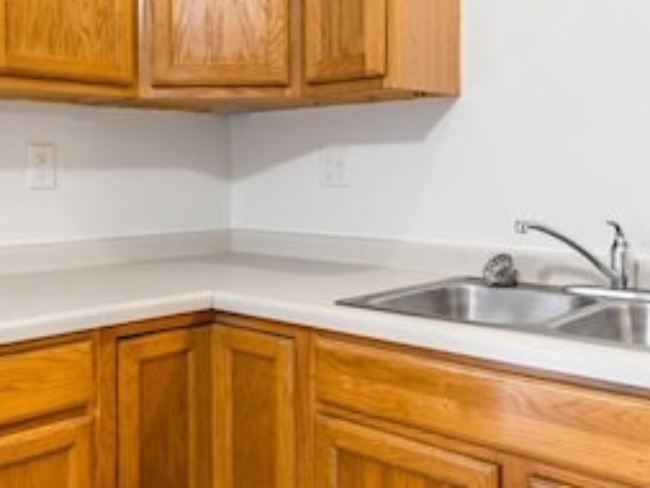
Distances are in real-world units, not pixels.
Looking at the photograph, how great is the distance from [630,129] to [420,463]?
0.88 meters

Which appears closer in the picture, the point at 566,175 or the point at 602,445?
the point at 602,445

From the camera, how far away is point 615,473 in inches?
50.0

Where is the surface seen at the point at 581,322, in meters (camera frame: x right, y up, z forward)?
(0.53, -0.16, 1.68)

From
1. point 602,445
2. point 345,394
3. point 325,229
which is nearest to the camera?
point 602,445

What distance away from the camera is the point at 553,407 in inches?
52.3

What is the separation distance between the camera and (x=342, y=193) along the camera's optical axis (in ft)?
7.69

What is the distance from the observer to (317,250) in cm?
240

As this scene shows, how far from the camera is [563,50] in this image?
1882 millimetres

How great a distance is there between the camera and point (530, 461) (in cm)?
137

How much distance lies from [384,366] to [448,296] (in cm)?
47

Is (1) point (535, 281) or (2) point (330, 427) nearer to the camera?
(2) point (330, 427)

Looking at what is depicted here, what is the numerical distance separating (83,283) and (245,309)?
0.45 meters

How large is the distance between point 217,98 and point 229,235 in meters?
0.70

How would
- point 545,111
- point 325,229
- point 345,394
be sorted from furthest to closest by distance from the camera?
point 325,229 → point 545,111 → point 345,394

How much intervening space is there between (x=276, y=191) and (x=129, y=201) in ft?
1.54

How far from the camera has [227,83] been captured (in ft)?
6.66

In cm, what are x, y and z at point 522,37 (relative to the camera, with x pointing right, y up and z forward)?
(48, 51, 194)

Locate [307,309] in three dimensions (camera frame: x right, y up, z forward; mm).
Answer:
(-41, -132, 1650)

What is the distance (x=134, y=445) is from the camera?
171 cm

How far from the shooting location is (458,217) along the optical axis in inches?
82.3

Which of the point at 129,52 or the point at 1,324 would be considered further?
the point at 129,52

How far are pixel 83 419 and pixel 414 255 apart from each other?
3.20 feet
